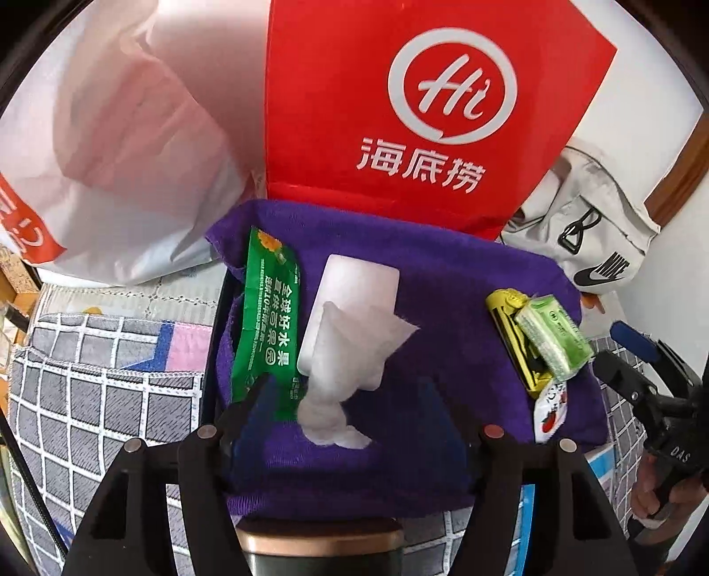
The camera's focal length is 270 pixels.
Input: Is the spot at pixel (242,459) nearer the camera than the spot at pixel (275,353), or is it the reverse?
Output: The spot at pixel (242,459) is closer.
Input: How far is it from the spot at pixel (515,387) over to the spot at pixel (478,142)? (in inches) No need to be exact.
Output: Around 8in.
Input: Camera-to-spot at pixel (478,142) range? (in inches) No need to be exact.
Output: Roughly 6in.
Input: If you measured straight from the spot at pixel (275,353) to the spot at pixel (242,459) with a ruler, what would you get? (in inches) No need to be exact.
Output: roughly 4in
